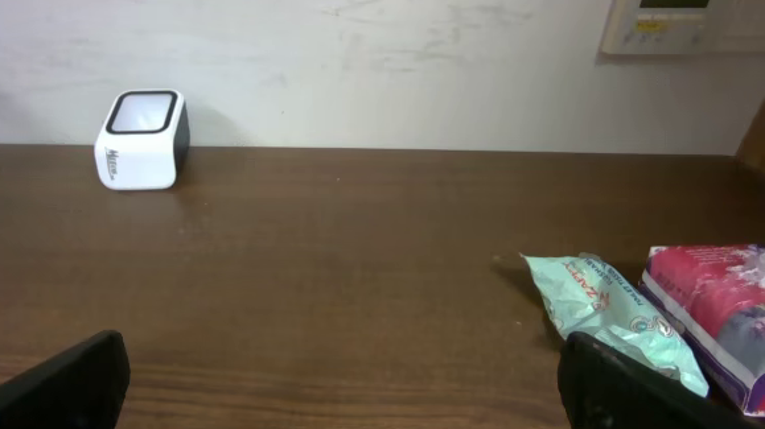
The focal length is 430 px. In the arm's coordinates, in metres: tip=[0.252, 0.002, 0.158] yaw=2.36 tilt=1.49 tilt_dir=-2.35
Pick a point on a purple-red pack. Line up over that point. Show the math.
Purple-red pack: pixel (702, 280)
Going straight down, the gripper lands: below the image
Error right in the image ≈ 0.254 m
Error up in the image ≈ 0.166 m
Image right, in the arm's axes = (cos(yaw), sin(yaw)) = (cos(2.36), sin(2.36)) = (-0.710, 0.704)
Image up, in the arm's axes = (-sin(yaw), cos(yaw)) = (-0.704, -0.710)
Move = error right * image right + error up * image up = 0.254 * (-0.710, 0.704) + 0.166 * (-0.704, -0.710) = (-0.297, 0.061) m
Goal = tip + move = (0.252, 0.002) + (-0.297, 0.061) = (-0.045, 0.063) m
Distance to move = sqrt((-0.297)^2 + 0.061^2) = 0.303 m
Lined up already (within 0.02 m)? 0.303 >= 0.02, so no
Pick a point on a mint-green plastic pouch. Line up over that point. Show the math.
Mint-green plastic pouch: pixel (596, 305)
Going straight down, the gripper lands: below the image
Error right in the image ≈ 0.180 m
Error up in the image ≈ 0.158 m
Image right, in the arm's axes = (cos(yaw), sin(yaw)) = (cos(2.36), sin(2.36)) = (-0.710, 0.704)
Image up, in the arm's axes = (-sin(yaw), cos(yaw)) = (-0.704, -0.710)
Move = error right * image right + error up * image up = 0.180 * (-0.710, 0.704) + 0.158 * (-0.704, -0.710) = (-0.239, 0.015) m
Goal = tip + move = (0.252, 0.002) + (-0.239, 0.015) = (0.013, 0.017) m
Distance to move = sqrt((-0.239)^2 + 0.015^2) = 0.239 m
Lined up already (within 0.02 m)? 0.239 >= 0.02, so no
